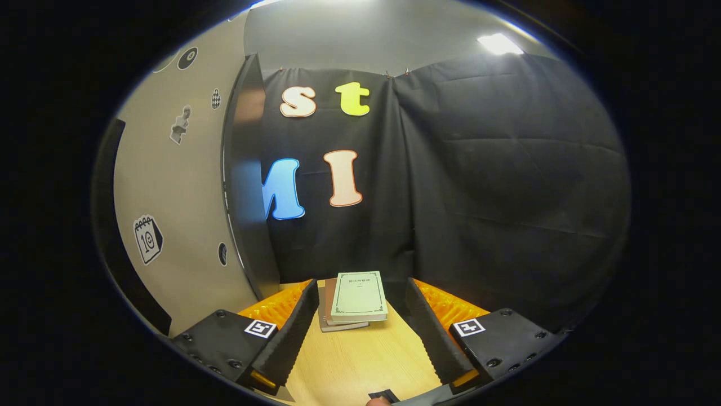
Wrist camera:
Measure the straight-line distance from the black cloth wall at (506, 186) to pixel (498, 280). 43.1 cm.
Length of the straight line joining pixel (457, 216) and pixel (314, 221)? 61.5 cm.
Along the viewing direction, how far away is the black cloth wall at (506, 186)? 49.5 cm.
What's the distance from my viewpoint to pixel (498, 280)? 51.7 cm.
